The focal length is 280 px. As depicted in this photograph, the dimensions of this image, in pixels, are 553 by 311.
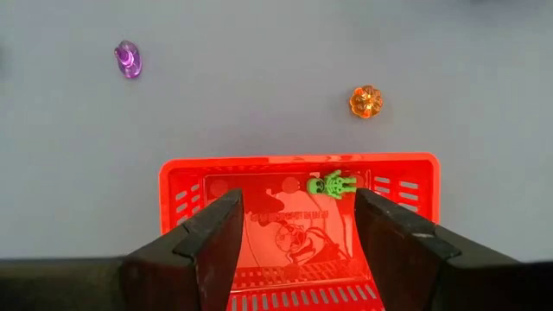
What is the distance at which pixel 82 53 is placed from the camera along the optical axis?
185 millimetres

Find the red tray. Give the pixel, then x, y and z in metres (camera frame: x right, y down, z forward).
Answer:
(173, 194), at (-0.053, 0.020, 0.143)

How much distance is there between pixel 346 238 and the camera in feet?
0.689

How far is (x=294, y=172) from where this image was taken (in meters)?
0.200

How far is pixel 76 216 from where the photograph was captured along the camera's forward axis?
187mm

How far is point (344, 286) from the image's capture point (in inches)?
8.09

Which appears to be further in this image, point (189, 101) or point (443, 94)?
point (443, 94)

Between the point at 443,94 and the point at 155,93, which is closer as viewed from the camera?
the point at 155,93

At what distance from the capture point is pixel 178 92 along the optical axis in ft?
0.638

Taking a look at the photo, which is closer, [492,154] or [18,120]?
[18,120]

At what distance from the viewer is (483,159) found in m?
0.229

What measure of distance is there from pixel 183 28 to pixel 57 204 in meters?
0.147

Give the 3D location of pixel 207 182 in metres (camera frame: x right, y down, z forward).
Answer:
(-0.047, 0.019, 0.194)

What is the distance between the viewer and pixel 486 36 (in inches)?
8.91

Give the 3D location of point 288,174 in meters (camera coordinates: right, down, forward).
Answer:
(0.009, 0.014, 0.201)

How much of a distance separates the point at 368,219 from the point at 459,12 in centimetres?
22.0

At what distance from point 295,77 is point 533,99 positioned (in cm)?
20.6

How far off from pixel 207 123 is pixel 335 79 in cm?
10.0
